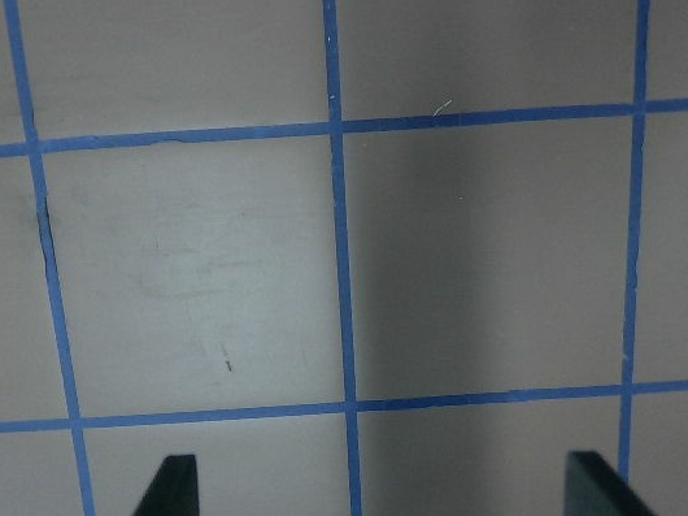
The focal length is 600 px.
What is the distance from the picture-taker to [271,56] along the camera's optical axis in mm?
464

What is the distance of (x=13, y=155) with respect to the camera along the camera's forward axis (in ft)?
1.55

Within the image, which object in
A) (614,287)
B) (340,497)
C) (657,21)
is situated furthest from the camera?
(340,497)

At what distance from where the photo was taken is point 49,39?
45.6 centimetres

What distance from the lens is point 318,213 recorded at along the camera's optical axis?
0.49 metres

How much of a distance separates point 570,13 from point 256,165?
0.27 metres

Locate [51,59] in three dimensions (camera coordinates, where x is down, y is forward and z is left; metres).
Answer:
(-0.154, 0.459, 0.227)

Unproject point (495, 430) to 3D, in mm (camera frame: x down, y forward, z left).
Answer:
(153, 537, -134)

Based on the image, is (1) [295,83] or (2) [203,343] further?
(2) [203,343]

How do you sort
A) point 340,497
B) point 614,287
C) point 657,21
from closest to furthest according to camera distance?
point 657,21 → point 614,287 → point 340,497

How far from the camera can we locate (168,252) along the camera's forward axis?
495 millimetres

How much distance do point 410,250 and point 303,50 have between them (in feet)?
0.59

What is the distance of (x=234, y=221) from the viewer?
1.610 feet

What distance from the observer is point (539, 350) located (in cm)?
52.2

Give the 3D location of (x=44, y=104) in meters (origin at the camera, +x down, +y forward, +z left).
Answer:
(-0.121, 0.466, 0.236)

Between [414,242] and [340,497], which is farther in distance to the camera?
[340,497]

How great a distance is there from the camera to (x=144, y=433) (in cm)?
52.9

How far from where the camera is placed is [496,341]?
1.704 ft

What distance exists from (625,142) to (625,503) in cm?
42.7

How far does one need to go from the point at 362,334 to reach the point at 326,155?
15.4cm

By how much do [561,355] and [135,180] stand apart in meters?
0.39

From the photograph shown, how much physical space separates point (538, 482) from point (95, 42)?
1.736ft
